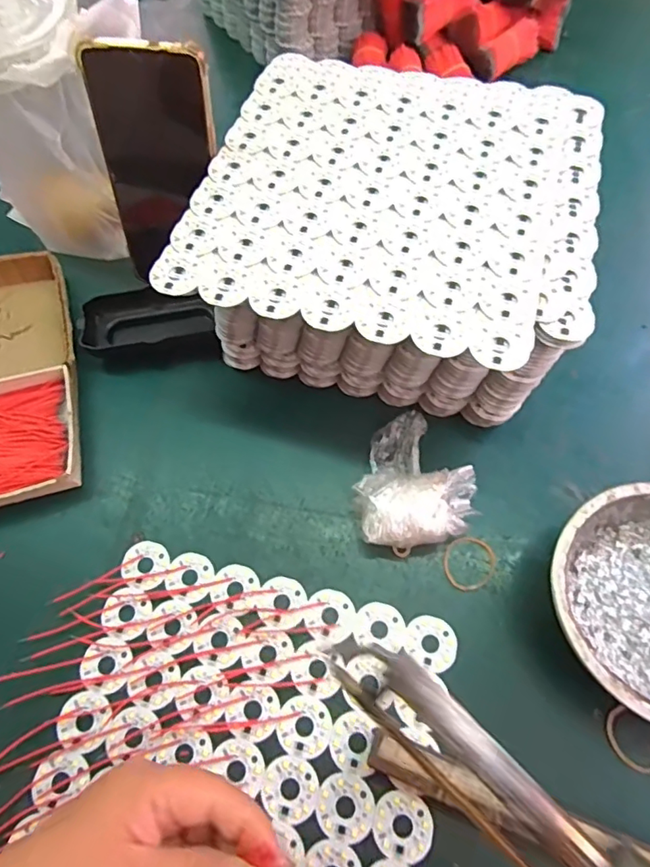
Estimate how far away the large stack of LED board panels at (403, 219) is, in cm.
38.2
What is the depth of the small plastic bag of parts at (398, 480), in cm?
34.7
